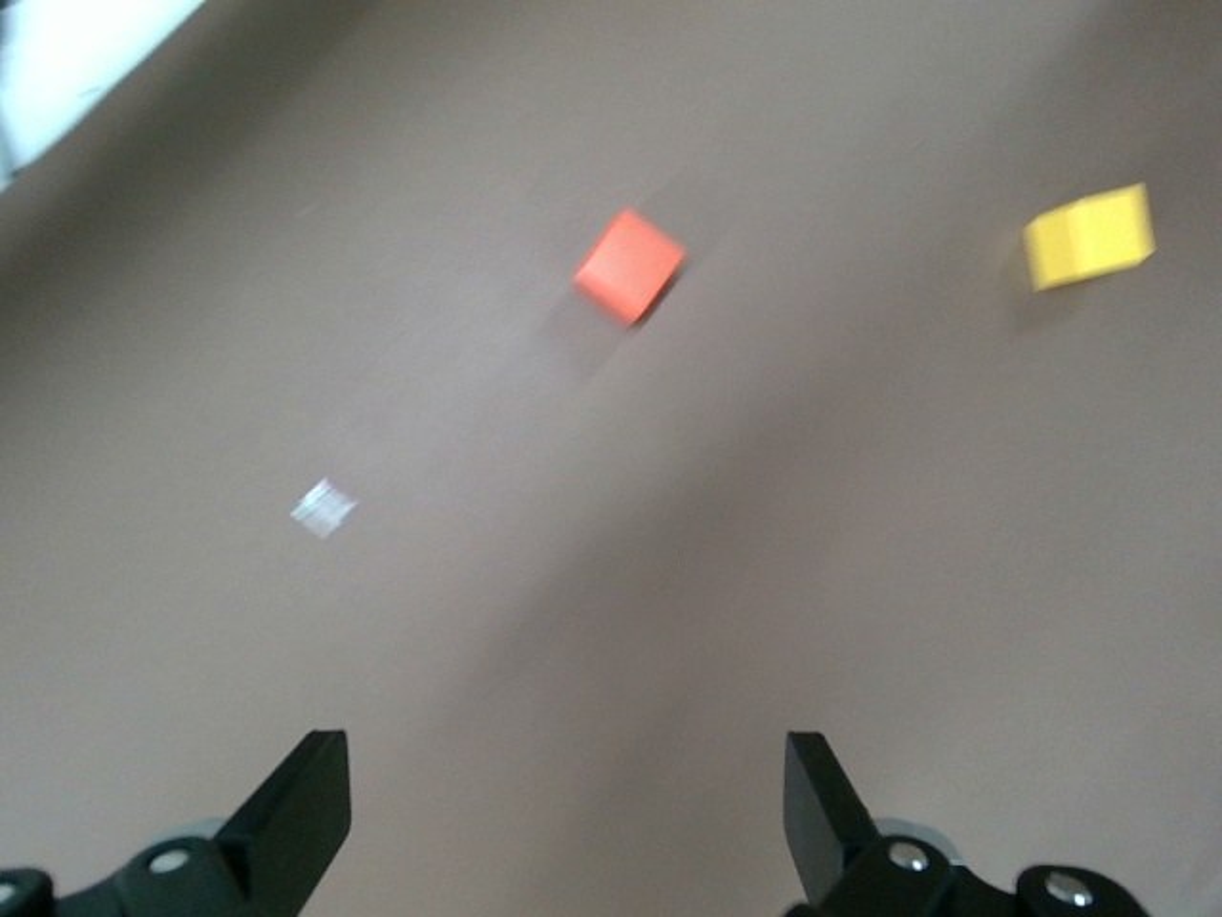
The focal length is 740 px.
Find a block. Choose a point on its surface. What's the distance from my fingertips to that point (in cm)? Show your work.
Where the fingertips would meet: at (570, 747), depth ≈ 16.4 cm
Block: at (1100, 234), depth ≈ 50.6 cm
Forward = object depth - fingertip depth = 50.6 - 16.4 = 34.2 cm
Right of the fingertips ≈ 34.4 cm
Down from the fingertips ≈ -22.3 cm
Total distance = √(forward² + right² + down²) = √(34.2² + 34.4² + (-22.3)²) = 53.4 cm
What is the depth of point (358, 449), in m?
0.509
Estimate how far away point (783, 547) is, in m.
0.545
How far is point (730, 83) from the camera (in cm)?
51.4
